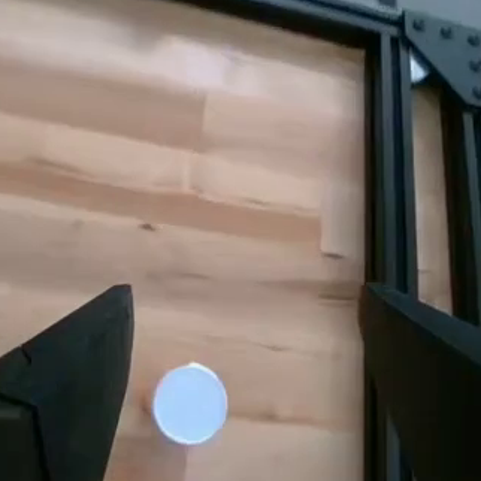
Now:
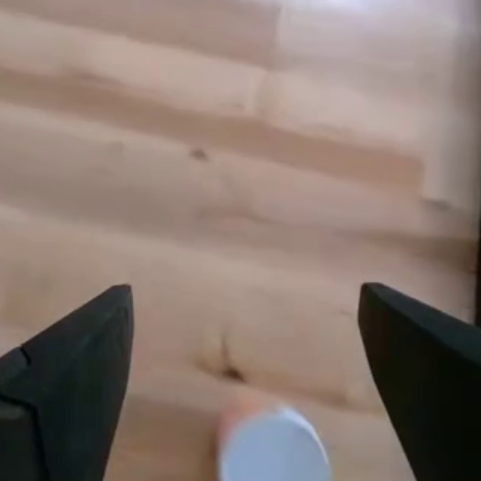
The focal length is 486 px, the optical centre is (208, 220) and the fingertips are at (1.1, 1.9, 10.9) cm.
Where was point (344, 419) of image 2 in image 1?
[275, 430]
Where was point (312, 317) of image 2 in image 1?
[245, 354]
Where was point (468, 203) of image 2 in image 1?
[355, 254]
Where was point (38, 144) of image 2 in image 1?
[7, 225]
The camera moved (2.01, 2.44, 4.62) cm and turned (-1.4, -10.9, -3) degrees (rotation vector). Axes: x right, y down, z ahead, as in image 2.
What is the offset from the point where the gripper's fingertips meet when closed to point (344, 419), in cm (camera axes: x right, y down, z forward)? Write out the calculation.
In image 1: (275, 430)
Lens distortion: small
Without the rotation = (275, 430) rotated by (1.4, 10.9, 3) degrees = (360, 431)
Parallax in x = 360 - 344 = 16 px
Pixels from centre = 360 - 208 = 152 px
Depth = (focal length * move right - pixels from centre * move ahead) / parallax = (486 * 2.01 - 152 * 4.62) / 16 = (976.86 - 702.24) / 16 = 274.62 / 16 = 17.2 cm
Right of the camera = (x - centre x) * depth / focal length = (344 - 208) * 17.2 / 486 = 4.8 cm
Down from the camera = (y - centre y) * depth / focal length = (419 - 220) * 17.2 / 486 = 7.0 cm
From the fingertips = (right, down, depth) - fingertips = (4.8, 7.0, 17.2) - (1.1, 1.9, 10.9) = (3.7, 5.1, 6.3) cm
Between the fingers? no
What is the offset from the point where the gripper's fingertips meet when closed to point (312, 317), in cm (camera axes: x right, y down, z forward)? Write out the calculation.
In image 1: (245, 354)
Lens distortion: small
Without the rotation = (245, 354) rotated by (1.4, 10.9, 3) degrees = (333, 350)
Parallax in y = 350 - 317 = 33 px
Pixels from centre = 350 - 220 = 130 px
Depth = (focal length * move down - pixels from centre * move ahead) / parallax = (486 * 2.44 - 130 * 4.62) / 33 = (1185.84 - 600.6) / 33 = 585.24 / 33 = 17.7 cm
Right of the camera = (x - centre x) * depth / focal length = (312 - 208) * 17.7 / 486 = 3.8 cm
Down from the camera = (y - centre y) * depth / focal length = (317 - 220) * 17.7 / 486 = 3.5 cm
From the fingertips = (right, down, depth) - fingertips = (3.8, 3.5, 17.7) - (1.1, 1.9, 10.9) = (2.7, 1.6, 6.8) cm
Between the fingers? no
